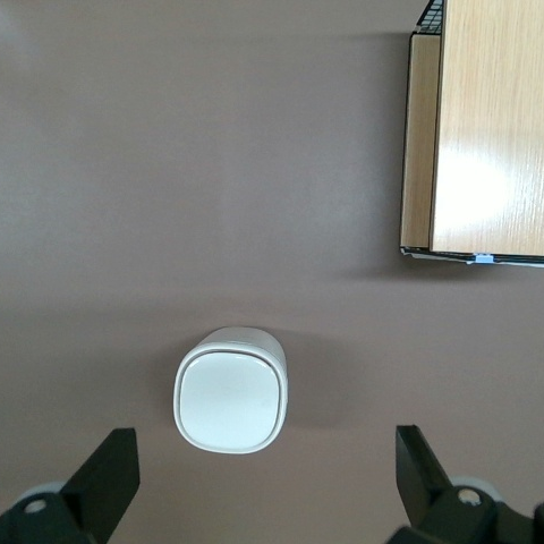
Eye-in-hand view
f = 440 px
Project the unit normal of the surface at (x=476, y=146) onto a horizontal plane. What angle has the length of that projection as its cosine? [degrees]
89
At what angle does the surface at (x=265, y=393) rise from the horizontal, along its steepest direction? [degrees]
6
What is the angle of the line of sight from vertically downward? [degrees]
5
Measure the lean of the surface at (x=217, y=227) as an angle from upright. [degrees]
90
